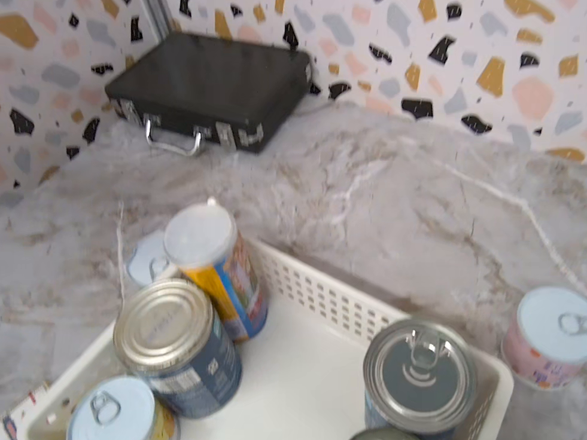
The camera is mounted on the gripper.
The pale-lidded cylindrical can at column 174, row 347 and the pink-labelled can at column 557, row 332 sit about 13.3 inches from each other.
In camera coordinates, the pale-lidded cylindrical can at column 174, row 347 has a depth of 13.0 inches.
Based on the photo, the length of the pale-lidded cylindrical can at column 174, row 347 is estimated at 5.2 inches.
From where the picture was taken, the pink-labelled can at column 557, row 332 is about 14.5 inches away.
